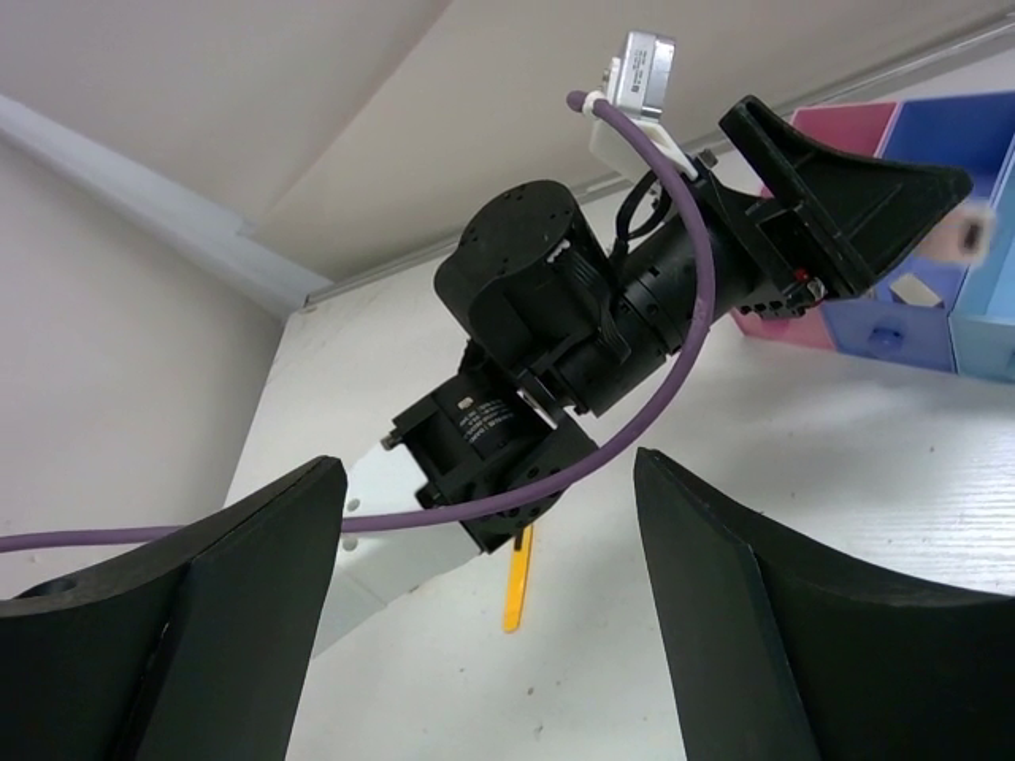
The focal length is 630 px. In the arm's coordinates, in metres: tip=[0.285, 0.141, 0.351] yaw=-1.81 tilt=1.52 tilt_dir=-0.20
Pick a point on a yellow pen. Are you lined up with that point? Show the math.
Yellow pen: pixel (516, 601)
Spot straight below the gripper: (825, 688)
Offset right in the image: about -0.214 m
Offset up in the image: about 0.089 m
Image right, in the arm's axes = (cos(yaw), sin(yaw)) = (cos(-1.81), sin(-1.81)) = (-0.237, -0.972)
Image up, in the arm's axes = (-sin(yaw), cos(yaw)) = (0.972, -0.237)
Move = offset right * image right + offset up * image up = -0.214 * (-0.237, -0.972) + 0.089 * (0.972, -0.237) = (0.137, 0.187) m
New position = tip + move = (0.285, 0.141) + (0.137, 0.187) = (0.422, 0.328) m
Length of the move = sqrt(0.137^2 + 0.187^2) = 0.232 m
Lined up (within 0.02 m)? 0.232 >= 0.02, so no
